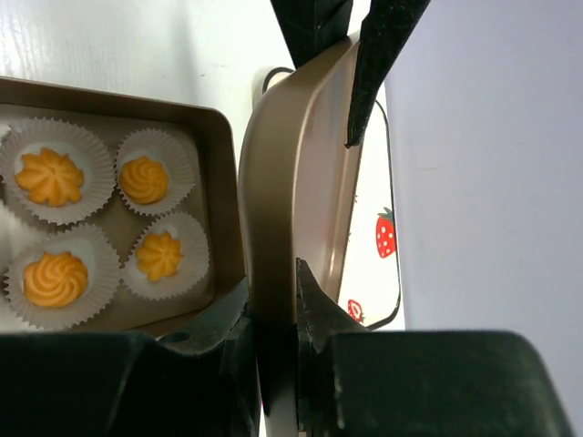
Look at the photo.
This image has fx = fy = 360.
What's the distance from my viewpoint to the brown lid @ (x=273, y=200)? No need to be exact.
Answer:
78 mm
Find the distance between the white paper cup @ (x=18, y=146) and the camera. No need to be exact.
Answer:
243 mm
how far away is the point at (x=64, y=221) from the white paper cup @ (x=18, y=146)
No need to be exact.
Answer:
58 mm
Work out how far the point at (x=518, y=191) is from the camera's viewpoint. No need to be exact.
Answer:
489 mm
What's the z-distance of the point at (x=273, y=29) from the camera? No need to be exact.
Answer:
447 mm
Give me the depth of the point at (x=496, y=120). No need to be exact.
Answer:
503 mm
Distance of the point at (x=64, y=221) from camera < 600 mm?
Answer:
yes
